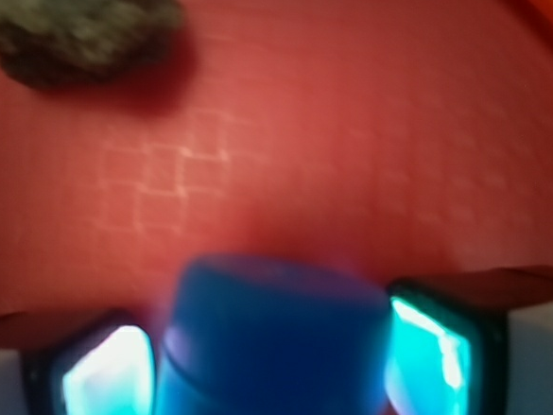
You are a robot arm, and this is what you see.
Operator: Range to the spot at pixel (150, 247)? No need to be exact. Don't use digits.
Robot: six centimetres
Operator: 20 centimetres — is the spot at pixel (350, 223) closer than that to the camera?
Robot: yes
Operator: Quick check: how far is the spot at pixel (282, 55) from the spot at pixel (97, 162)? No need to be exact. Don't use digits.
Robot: five centimetres
